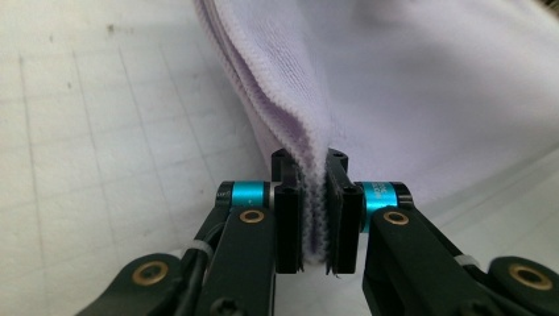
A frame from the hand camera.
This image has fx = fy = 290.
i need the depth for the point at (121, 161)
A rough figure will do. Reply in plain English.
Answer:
From the lens, the point at (121, 161) is about 11 centimetres away.
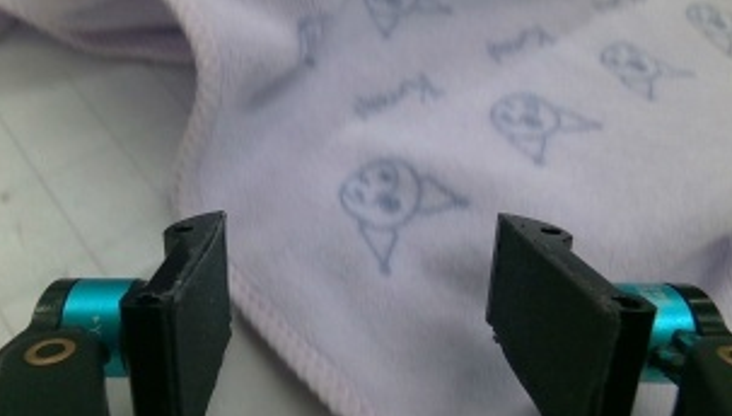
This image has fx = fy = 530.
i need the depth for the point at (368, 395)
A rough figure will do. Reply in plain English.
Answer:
From the lens, the point at (368, 395) is about 10 centimetres away.
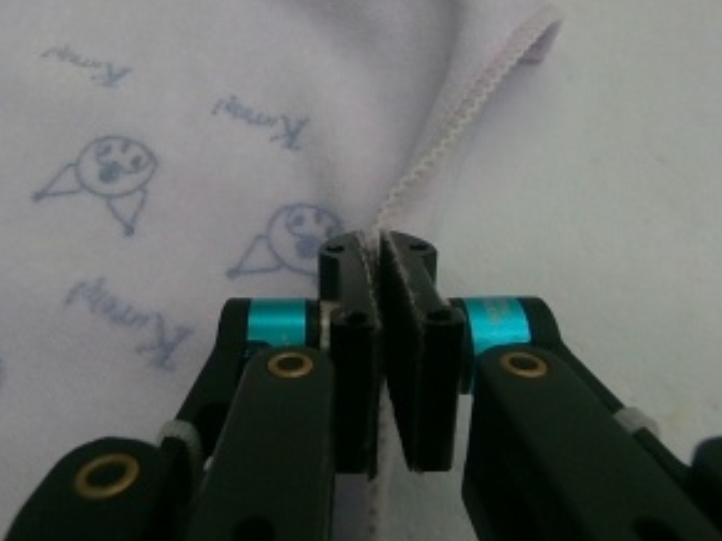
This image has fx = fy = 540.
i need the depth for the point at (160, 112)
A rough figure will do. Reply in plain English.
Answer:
From the lens, the point at (160, 112) is about 14 centimetres away.
